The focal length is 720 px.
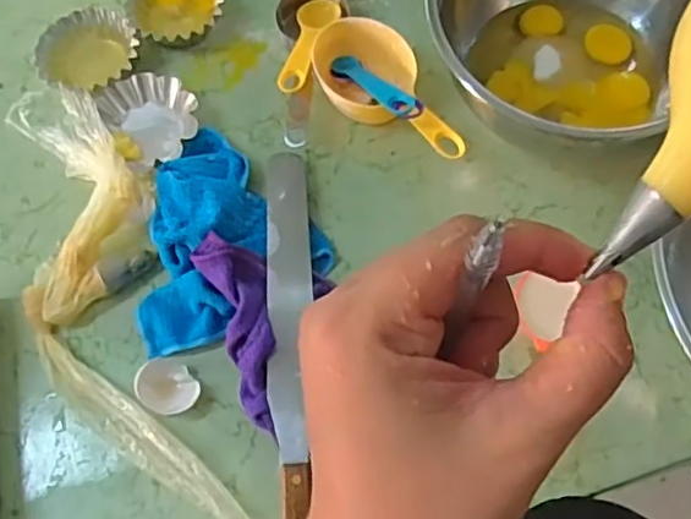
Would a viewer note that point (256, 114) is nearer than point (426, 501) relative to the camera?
No

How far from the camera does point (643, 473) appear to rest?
1.767 feet

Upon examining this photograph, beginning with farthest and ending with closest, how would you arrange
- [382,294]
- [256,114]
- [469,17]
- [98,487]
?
[256,114], [469,17], [98,487], [382,294]

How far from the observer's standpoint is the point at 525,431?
0.188 m

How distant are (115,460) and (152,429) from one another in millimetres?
42

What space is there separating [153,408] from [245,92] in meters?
0.308

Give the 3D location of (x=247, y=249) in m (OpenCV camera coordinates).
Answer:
(-0.081, -0.008, 0.600)

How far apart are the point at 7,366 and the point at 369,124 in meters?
0.373

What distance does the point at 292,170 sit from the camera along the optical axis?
635mm

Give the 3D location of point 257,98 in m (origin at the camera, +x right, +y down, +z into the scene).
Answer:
(-0.083, -0.152, 0.689)

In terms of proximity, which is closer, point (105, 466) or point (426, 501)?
point (426, 501)

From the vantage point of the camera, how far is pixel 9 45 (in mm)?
728

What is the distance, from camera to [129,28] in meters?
0.684

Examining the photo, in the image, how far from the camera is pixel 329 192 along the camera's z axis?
0.634 meters

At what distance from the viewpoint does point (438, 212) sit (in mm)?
657

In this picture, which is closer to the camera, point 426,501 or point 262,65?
point 426,501

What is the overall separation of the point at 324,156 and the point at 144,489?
0.323m

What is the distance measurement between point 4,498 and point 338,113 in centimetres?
42.1

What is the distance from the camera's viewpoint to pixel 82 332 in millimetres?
605

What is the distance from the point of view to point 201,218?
1.945 feet

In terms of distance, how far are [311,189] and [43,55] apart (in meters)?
0.283

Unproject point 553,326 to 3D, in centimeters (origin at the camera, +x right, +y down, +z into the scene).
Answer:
(16.5, 5.3, 56.3)

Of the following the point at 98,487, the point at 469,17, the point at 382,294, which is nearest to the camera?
the point at 382,294
